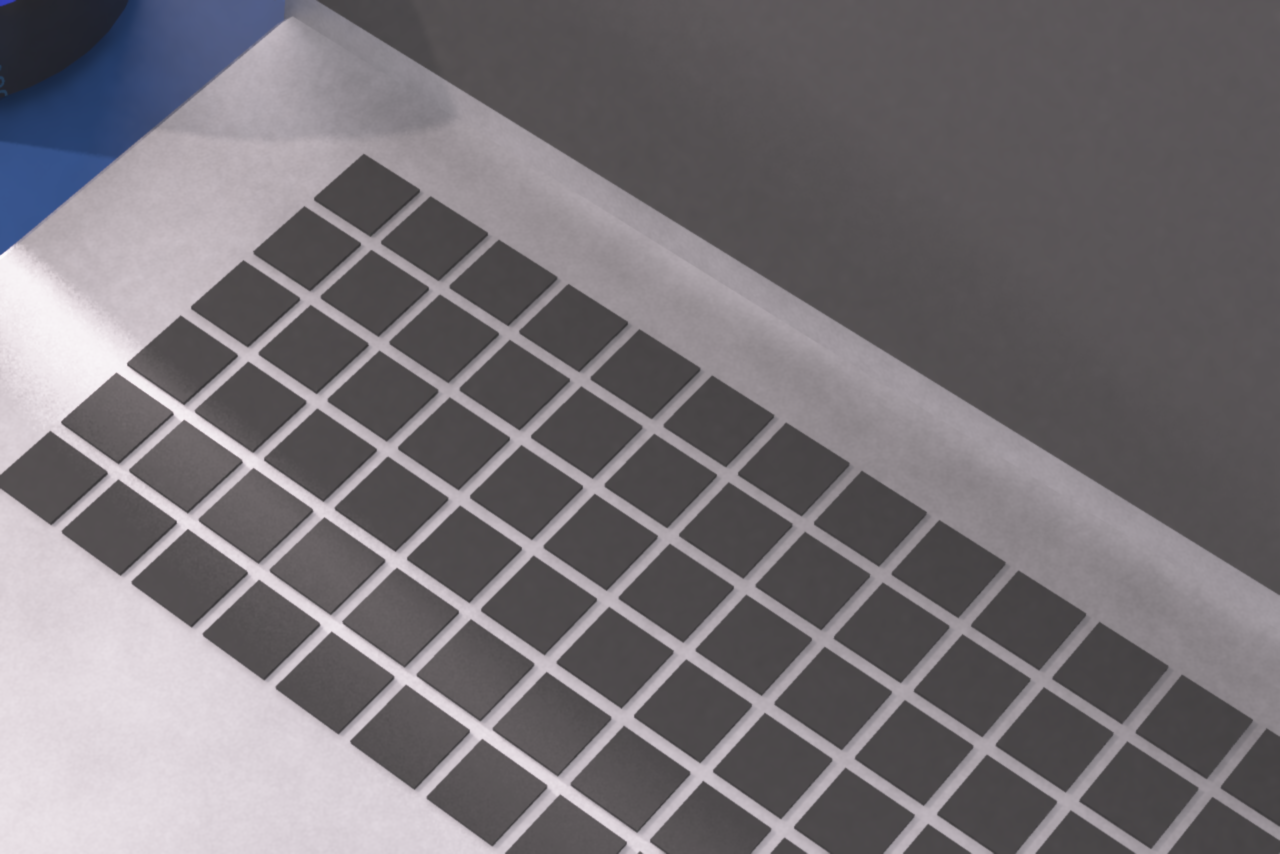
**Question:** Please report the distance between the lens and the point at (877, 448). (Unit: millimetres)
**Answer:** 638

**Question:** Between the point at (1140, 155) and the point at (877, 448), how far is it? (Unit: millimetres)
**Answer:** 94

**Question:** What's the 3D distance the point at (838, 53) to the point at (950, 432)? (Unit: millimetres)
**Answer:** 84

**Question:** At what distance from the camera does the point at (950, 432) appear? (Unit: millimetres)
**Answer:** 640

**Question:** what is distance of the point at (1140, 633) to the camera
(Unit: millimetres)
**Answer:** 612

